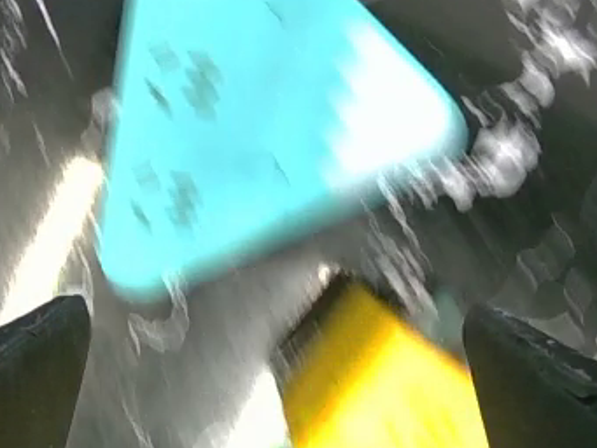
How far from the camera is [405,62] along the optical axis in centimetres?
22.8

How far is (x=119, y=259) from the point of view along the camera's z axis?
23.9 cm

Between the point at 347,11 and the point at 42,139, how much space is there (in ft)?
0.409

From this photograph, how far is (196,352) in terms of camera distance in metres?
0.280

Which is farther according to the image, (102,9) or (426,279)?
(426,279)

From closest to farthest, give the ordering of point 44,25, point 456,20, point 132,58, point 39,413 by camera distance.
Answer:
1. point 39,413
2. point 132,58
3. point 44,25
4. point 456,20

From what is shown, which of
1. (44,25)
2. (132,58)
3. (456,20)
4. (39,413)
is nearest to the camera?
(39,413)

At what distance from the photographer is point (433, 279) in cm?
28.9

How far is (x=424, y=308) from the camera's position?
0.953ft

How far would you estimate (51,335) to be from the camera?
0.125 m

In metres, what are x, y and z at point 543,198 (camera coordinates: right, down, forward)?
(0.104, -0.011, 0.290)

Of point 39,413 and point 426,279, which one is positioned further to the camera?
point 426,279

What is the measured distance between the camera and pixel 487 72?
10.98 inches

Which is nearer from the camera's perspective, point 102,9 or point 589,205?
point 102,9

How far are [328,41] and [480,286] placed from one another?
5.06 inches

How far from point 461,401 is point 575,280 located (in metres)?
0.098

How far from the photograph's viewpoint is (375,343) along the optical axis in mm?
233

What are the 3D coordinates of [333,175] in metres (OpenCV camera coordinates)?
(0.012, -0.016, 0.234)

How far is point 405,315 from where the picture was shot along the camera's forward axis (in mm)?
290

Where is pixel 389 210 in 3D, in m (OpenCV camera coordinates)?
(0.037, -0.005, 0.282)

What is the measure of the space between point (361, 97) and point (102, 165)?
0.345 ft

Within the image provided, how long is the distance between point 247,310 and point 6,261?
0.097 metres

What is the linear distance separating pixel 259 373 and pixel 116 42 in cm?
14.4
